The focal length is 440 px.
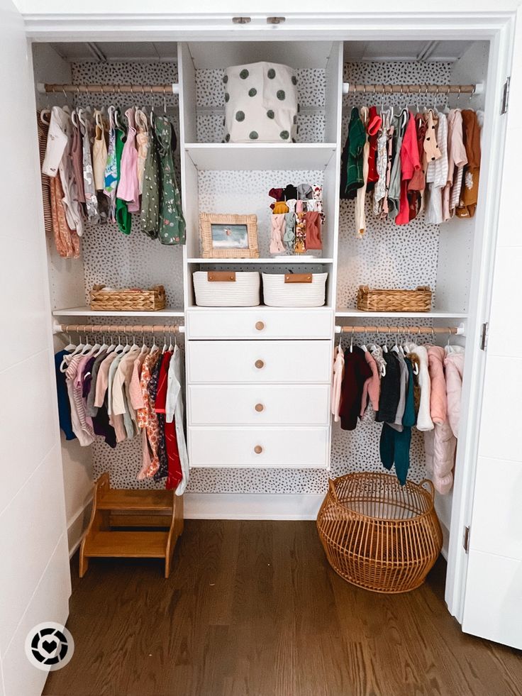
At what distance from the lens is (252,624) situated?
1824 millimetres

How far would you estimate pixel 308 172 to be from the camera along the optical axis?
2.28 meters

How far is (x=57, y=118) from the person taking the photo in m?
1.83

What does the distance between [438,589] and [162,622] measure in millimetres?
1231

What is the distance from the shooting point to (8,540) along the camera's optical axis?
128 cm

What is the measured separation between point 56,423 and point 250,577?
114 cm

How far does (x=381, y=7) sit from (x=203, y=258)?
3.66ft

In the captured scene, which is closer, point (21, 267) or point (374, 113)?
point (21, 267)

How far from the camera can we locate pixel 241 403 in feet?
6.63

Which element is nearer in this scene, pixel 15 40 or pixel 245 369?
pixel 15 40

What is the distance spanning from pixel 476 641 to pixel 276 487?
1.17 metres

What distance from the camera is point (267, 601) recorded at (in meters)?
1.95

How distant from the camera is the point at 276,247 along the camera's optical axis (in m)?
2.05

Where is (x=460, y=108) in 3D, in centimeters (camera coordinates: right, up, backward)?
(95, 114, -212)

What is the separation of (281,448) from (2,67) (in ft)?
5.66

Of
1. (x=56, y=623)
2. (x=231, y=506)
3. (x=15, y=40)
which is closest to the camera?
(x=15, y=40)

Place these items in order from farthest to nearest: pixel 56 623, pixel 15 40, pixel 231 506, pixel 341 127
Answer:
pixel 231 506 > pixel 341 127 > pixel 56 623 > pixel 15 40

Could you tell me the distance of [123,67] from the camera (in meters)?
2.21

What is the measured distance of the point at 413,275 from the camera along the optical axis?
2355 millimetres

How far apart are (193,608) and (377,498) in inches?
43.4

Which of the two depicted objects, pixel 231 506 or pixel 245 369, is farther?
pixel 231 506

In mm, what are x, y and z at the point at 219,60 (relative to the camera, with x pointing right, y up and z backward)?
(-196, 1357, -2102)

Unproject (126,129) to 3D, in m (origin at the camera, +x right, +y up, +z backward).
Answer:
(-0.59, 0.96, -1.95)
